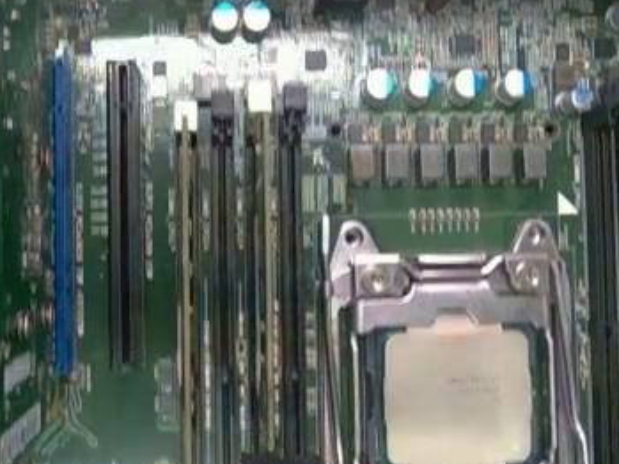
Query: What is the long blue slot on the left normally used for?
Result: Plugging in an expansion card
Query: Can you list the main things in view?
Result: A green circuit board with a processor in a metal frame, memory slots, a blue slot, a black slot and round silver capacitors.
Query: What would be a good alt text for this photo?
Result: A close view from above of a green computer circuit board.
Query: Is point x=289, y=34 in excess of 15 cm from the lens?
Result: yes
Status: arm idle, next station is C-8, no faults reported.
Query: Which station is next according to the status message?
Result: C-8
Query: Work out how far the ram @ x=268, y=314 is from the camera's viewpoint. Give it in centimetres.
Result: 20.9 cm
